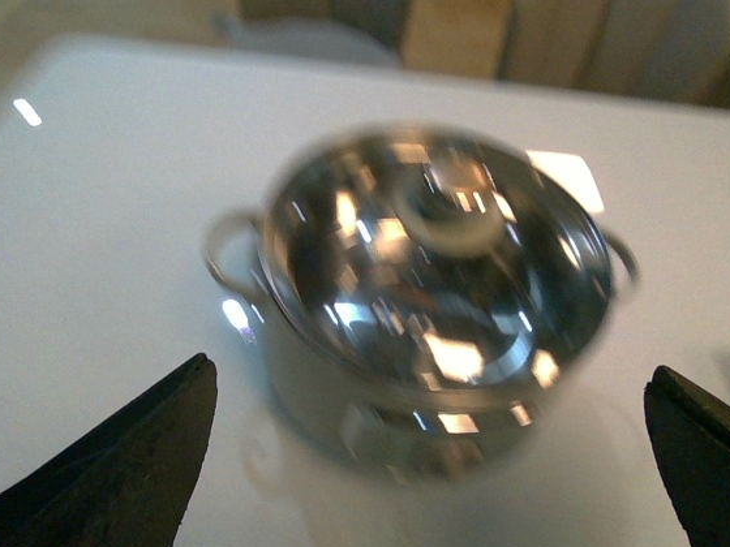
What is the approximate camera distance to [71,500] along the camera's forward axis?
2.57 inches

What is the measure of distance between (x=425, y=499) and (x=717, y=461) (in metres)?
0.324

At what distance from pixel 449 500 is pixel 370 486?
0.189 feet

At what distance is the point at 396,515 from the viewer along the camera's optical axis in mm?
366

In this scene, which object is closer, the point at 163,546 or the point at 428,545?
the point at 163,546

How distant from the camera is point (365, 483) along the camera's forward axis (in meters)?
0.376

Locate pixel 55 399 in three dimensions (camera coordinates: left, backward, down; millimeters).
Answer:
(231, -394, 94)

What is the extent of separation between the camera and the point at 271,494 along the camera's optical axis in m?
0.366

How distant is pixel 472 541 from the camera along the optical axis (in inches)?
14.20

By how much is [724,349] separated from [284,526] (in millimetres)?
424

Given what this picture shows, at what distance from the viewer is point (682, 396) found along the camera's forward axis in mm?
88

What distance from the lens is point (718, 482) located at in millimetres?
79

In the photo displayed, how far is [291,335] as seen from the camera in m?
0.301

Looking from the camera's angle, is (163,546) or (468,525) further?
(468,525)

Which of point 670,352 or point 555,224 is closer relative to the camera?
point 555,224

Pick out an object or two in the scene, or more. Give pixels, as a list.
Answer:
- pot (434, 287)

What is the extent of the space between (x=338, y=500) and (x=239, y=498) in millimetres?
69

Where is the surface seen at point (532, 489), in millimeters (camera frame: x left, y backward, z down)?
(-125, -383, 160)
